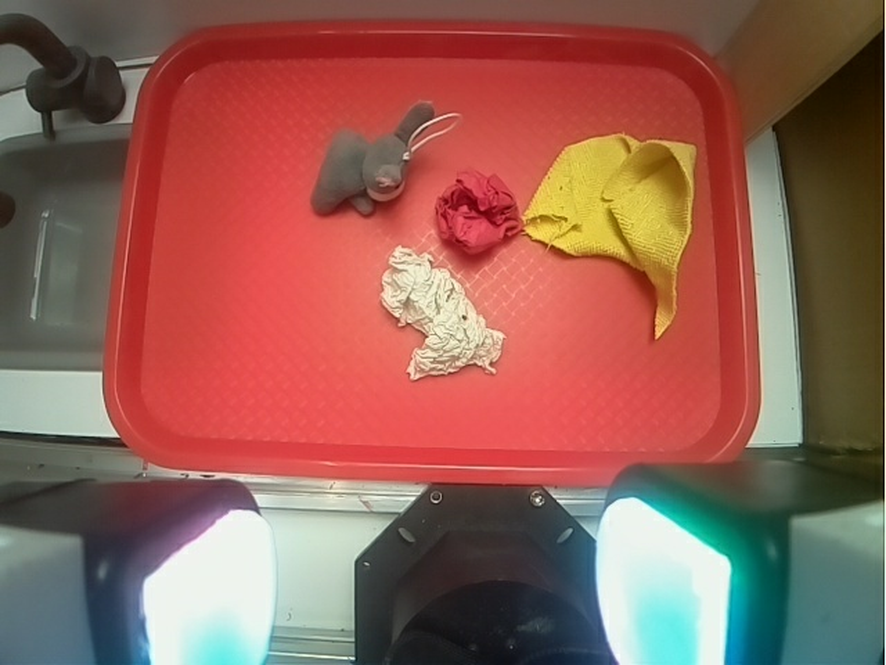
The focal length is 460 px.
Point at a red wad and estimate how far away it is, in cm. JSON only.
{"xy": [478, 211], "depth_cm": 27.1}
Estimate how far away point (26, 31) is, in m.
0.237
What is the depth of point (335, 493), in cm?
28.7
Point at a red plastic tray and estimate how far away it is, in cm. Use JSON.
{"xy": [251, 348], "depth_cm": 29.6}
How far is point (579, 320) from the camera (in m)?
0.291
